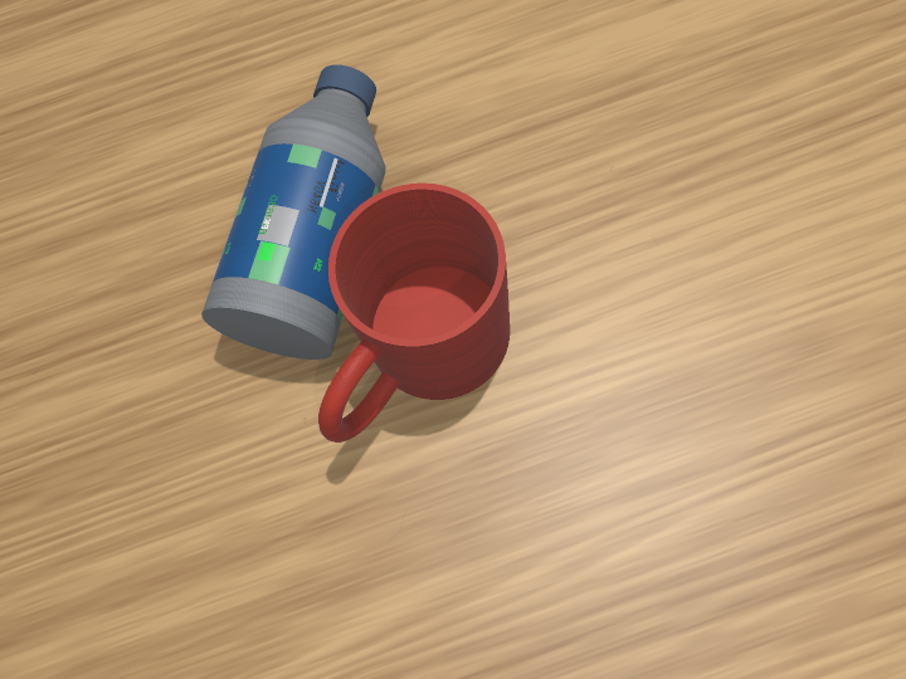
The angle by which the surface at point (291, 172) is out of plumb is 89°.
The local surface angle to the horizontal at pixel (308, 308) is 49°.
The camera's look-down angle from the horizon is 70°.
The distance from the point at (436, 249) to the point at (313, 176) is 67 mm.
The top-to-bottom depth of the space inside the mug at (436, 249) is 77 mm.
